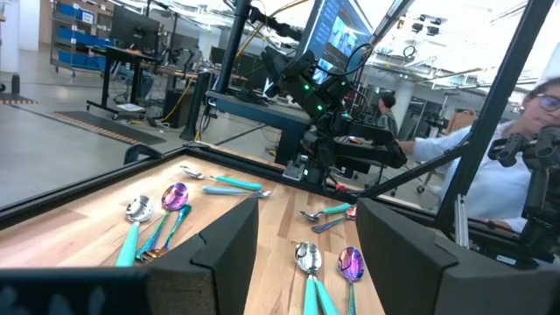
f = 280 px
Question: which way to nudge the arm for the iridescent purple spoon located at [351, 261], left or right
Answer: right

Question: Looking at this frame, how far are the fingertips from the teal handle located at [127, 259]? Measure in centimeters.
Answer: 31.8 centimeters

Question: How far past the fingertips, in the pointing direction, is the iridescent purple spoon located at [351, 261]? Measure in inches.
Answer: 10.8 inches

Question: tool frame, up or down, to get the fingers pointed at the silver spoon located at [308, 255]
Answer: down

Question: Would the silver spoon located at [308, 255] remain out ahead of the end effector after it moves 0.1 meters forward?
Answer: yes

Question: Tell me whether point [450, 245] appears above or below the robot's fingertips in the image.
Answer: below

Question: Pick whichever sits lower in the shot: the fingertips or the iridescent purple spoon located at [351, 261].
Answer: the iridescent purple spoon located at [351, 261]

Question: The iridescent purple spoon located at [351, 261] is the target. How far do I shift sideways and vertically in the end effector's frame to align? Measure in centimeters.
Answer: right: 9.9 centimeters, down: 25.2 centimeters

